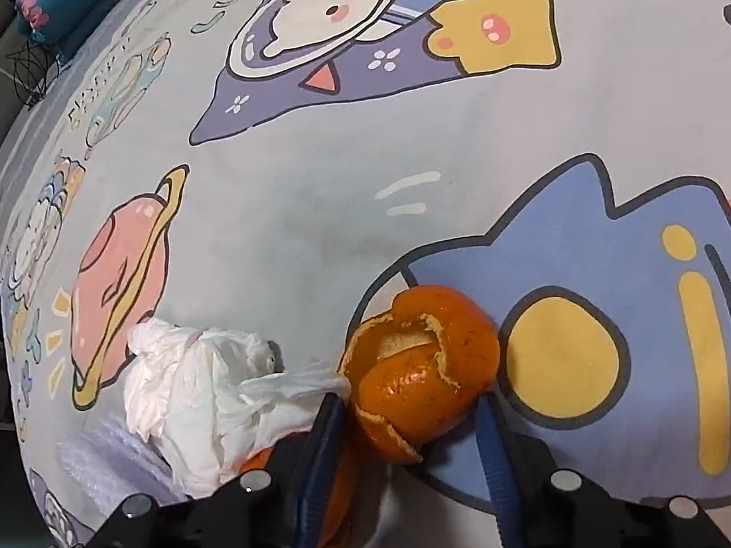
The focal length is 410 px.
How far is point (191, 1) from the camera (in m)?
0.378
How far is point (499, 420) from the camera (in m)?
0.102
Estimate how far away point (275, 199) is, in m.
0.194
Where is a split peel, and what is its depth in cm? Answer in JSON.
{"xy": [419, 379], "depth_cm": 11.2}
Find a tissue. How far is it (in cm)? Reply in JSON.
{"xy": [200, 399], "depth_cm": 13.4}
